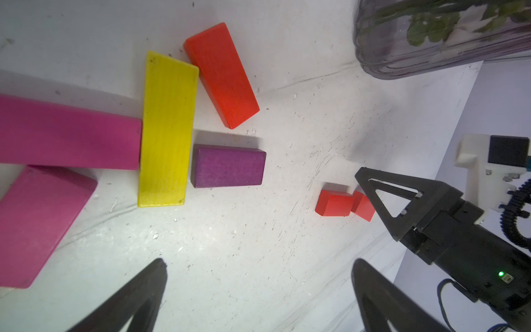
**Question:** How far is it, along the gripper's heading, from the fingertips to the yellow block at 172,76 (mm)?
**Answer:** 59 mm.

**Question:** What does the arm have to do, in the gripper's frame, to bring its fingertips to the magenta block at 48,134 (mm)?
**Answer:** 103 mm to the left / 59 mm up / 24 mm forward.

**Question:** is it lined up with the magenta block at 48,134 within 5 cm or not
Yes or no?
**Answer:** No.

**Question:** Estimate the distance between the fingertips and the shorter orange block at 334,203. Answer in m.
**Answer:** 0.171 m.

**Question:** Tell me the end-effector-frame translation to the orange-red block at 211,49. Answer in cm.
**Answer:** 3.2 cm to the left / 9.5 cm up / 7.5 cm forward.

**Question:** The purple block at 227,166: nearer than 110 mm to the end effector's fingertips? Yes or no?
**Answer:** Yes.

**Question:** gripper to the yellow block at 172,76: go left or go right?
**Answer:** Left.

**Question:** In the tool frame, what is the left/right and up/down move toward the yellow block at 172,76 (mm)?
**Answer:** 53 mm to the left / 81 mm up.

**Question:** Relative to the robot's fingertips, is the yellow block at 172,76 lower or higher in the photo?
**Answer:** Higher.

